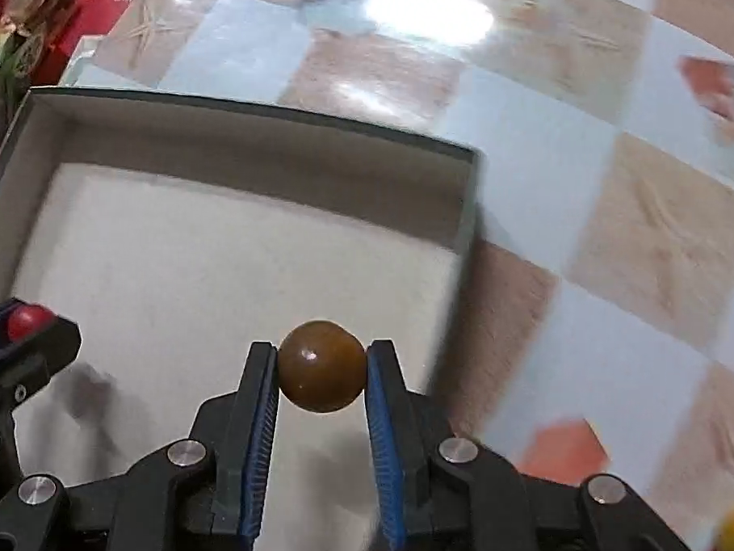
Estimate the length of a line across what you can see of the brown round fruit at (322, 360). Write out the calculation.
True span ~ 2.2 cm
Edge pixels: (322, 321), (322, 412)
Span in the image = 412 - 321 = 91 px
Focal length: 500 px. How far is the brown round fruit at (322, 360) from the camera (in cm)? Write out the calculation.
Distance from the camera = focal length * true span / span in the image = 500 * 2.2 / 91 = 12.1 cm
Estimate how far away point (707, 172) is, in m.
0.144
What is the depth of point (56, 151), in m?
0.228
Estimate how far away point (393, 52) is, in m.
0.195
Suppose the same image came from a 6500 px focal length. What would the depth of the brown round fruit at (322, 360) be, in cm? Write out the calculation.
Distance from the camera = focal length * true span / span in the image = 6500 * 2.2 / 91 = 157.1 cm
